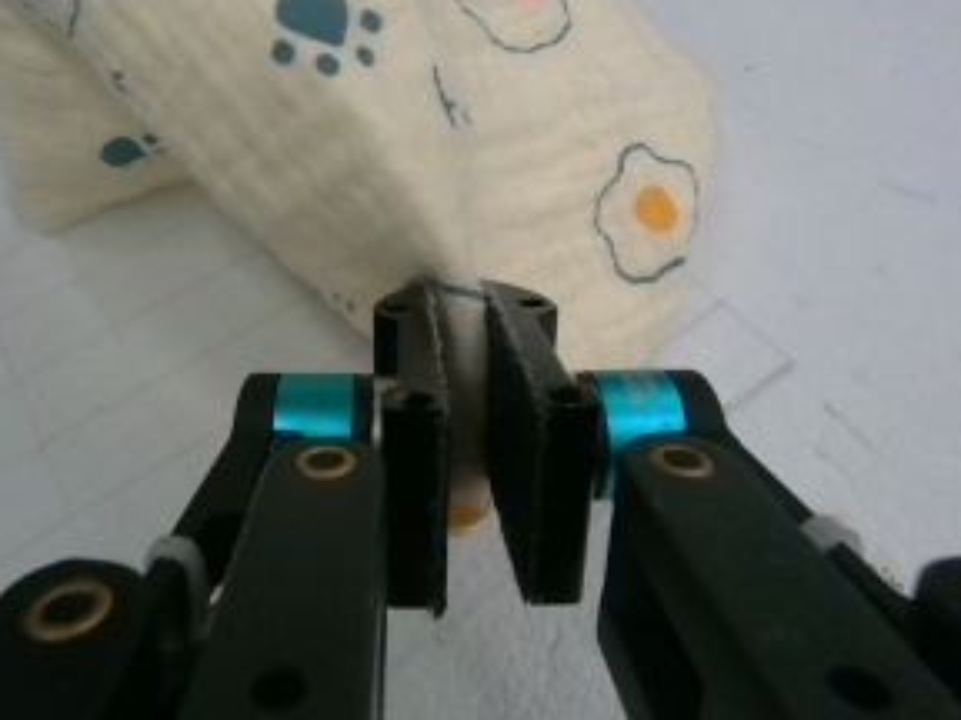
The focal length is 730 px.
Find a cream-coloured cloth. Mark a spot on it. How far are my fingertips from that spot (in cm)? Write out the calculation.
Where the fingertips would meet: at (439, 375), depth: about 11.2 cm
Cream-coloured cloth: at (402, 81), depth: about 11.7 cm
Forward = object depth - fingertip depth = 11.7 - 11.2 = 0.5 cm
Right of the fingertips: about -0.6 cm
Down from the fingertips: about -4.7 cm
Distance = sqrt(forward^2 + right^2 + down^2) = sqrt(0.5^2 + (-0.6)^2 + (-4.7)^2) = 4.8 cm
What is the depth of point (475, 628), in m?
0.131
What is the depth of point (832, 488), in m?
0.141
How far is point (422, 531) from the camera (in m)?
0.080
